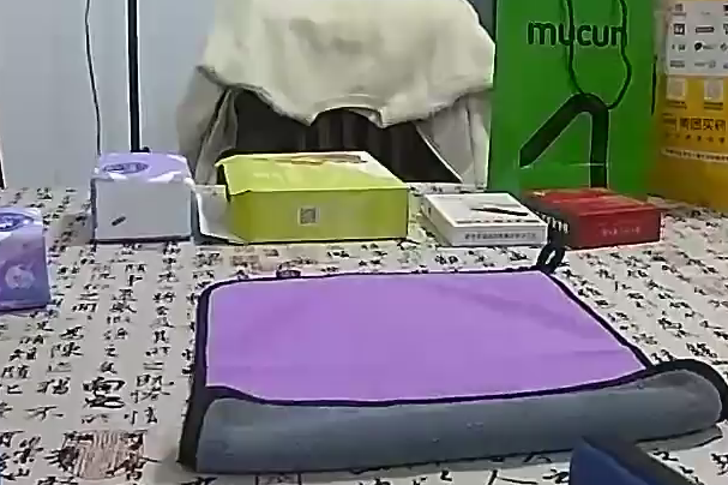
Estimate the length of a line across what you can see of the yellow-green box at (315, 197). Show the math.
Physical size ≈ 17.3 cm
Edges: (228, 197), (409, 197)
Size in pixels = 409 − 228 = 181 px
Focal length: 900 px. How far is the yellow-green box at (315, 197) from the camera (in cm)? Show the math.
Distance from the camera = focal length × physical size / size in pixels = 900 × 17.3 / 181 = 86.0 cm
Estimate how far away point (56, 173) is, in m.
2.096
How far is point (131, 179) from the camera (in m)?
0.835
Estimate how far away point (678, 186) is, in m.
1.019
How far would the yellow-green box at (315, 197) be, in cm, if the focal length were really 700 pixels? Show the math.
Distance from the camera = focal length × physical size / size in pixels = 700 × 17.3 / 181 = 66.9 cm
